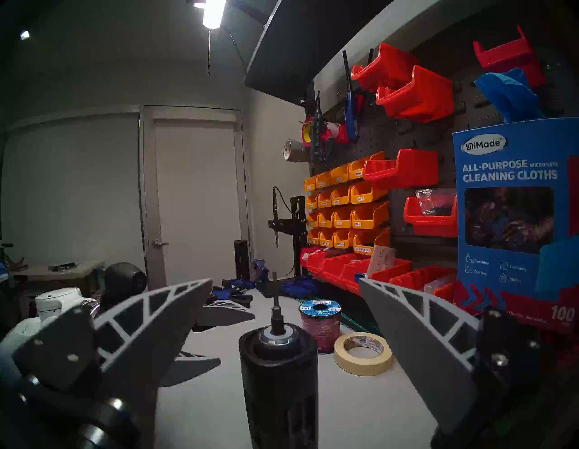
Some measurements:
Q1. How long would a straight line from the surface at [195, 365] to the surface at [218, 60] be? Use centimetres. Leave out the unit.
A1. 300.9

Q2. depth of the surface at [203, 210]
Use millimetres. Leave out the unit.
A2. 2365

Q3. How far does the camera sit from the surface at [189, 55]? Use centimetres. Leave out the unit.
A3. 212.8

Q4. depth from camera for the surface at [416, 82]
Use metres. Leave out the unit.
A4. 0.363

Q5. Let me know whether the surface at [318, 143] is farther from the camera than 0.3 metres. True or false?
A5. True.

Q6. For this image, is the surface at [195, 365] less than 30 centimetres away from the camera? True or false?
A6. True.

